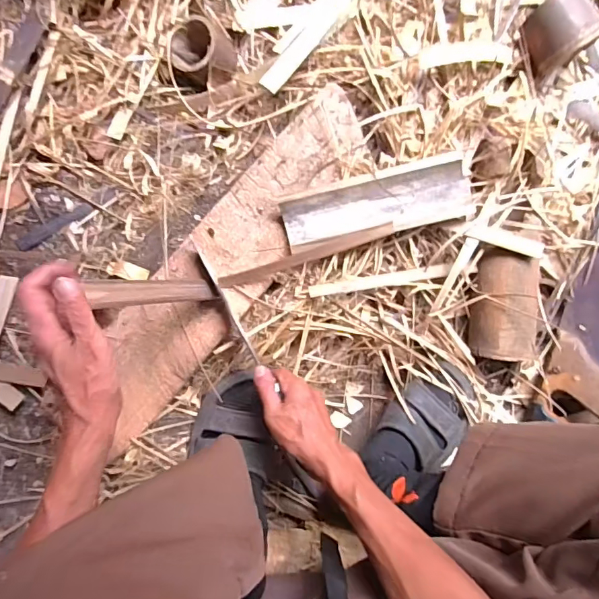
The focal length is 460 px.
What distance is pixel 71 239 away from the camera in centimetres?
63.4

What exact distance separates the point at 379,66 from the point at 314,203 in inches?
7.74

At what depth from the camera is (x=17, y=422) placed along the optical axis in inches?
24.73

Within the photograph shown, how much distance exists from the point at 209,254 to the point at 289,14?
35.2cm

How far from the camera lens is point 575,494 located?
1.212 ft

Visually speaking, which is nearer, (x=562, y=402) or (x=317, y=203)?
(x=317, y=203)

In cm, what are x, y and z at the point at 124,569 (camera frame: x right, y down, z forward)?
(-8.1, 12.5, 21.7)

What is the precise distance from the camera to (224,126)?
25.21 inches

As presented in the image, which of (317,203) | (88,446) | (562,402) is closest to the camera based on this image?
(88,446)

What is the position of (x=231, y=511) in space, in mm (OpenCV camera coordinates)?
(-55, 174, 382)

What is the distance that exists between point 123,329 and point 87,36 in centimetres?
41.4

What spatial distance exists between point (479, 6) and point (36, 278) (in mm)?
641

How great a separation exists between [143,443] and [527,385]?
1.727 ft

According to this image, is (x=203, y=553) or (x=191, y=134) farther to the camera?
(x=191, y=134)

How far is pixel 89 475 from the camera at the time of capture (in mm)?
372

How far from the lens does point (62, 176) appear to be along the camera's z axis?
0.64 meters

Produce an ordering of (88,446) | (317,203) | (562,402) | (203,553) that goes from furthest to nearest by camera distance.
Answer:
(562,402) > (317,203) > (88,446) > (203,553)

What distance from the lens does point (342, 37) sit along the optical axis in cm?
65.2

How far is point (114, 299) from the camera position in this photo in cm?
40.2

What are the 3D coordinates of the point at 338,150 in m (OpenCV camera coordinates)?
(0.050, -0.190, 0.593)

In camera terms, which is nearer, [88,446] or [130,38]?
[88,446]

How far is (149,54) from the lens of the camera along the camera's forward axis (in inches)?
24.51

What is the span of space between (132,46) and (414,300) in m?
0.51
